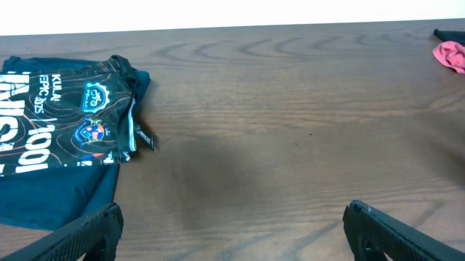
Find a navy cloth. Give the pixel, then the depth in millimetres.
[50, 196], 294 mm
